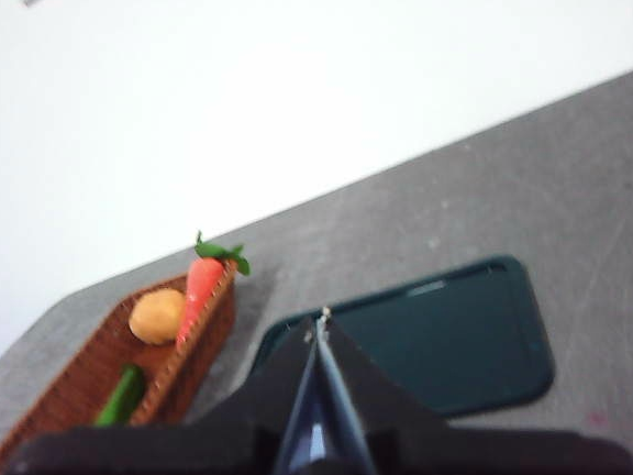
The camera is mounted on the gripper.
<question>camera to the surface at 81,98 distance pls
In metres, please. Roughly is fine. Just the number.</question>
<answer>0.79</answer>
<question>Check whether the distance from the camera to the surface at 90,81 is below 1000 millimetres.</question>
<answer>yes</answer>
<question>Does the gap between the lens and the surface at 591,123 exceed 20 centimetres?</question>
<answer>yes</answer>
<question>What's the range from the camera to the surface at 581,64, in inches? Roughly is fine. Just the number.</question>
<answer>25</answer>
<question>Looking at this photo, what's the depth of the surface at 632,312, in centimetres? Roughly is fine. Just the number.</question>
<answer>34</answer>
